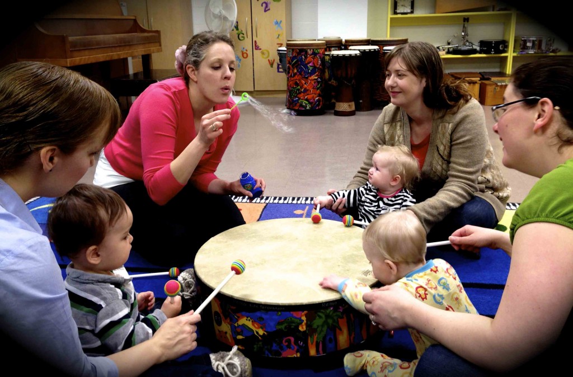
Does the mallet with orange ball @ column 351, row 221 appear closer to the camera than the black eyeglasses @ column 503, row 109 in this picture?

No

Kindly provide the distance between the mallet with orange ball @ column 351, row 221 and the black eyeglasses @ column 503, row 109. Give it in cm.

I get 72.6 cm.

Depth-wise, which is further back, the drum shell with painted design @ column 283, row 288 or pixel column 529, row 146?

The drum shell with painted design @ column 283, row 288 is further away.

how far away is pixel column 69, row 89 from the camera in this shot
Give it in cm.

Depth: 151.9 cm.

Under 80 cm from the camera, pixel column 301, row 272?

No

